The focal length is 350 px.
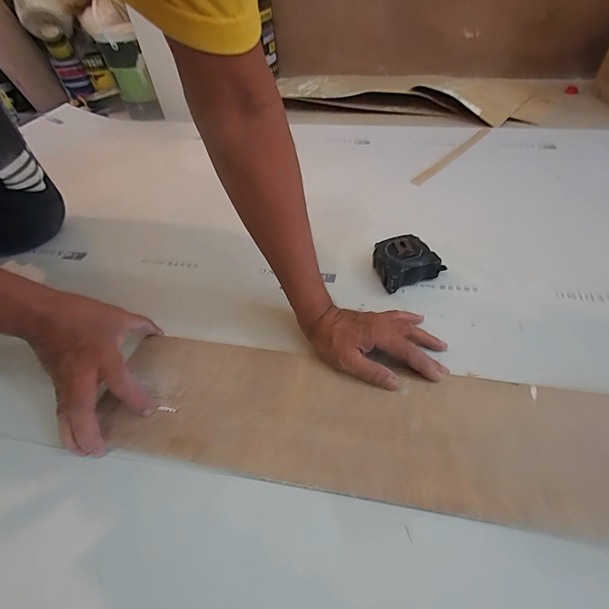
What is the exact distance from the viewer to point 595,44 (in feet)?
3.372

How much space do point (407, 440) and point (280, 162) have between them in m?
0.293

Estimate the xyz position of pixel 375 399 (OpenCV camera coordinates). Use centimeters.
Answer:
(7.7, 10.3, 36.1)

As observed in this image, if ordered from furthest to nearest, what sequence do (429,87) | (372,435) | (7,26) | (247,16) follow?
1. (7,26)
2. (429,87)
3. (372,435)
4. (247,16)

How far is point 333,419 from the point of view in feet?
1.144

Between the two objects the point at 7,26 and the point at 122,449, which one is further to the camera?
the point at 7,26

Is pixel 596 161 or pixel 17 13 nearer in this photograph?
pixel 596 161

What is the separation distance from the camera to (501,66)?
1189 mm

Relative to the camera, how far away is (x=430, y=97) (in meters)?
0.975

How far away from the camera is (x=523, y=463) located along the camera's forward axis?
0.986ft

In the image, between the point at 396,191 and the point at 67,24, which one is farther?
the point at 67,24

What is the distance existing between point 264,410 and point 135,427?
133 millimetres

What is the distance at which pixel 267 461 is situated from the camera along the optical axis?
32.3 cm

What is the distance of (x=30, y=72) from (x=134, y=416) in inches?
50.91

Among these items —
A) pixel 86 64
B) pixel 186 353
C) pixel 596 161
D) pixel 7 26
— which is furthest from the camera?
pixel 86 64

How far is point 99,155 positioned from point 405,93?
34.57 inches

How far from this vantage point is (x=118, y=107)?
4.202ft

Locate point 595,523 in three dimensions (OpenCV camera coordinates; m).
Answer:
(0.242, 0.182, 0.261)

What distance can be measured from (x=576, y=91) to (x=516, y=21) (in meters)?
0.318

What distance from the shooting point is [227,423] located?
1.168 ft

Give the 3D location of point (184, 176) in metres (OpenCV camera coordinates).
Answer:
(-0.356, -0.381, 1.085)

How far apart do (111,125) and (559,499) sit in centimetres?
131.2

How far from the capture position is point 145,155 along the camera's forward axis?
1077 mm
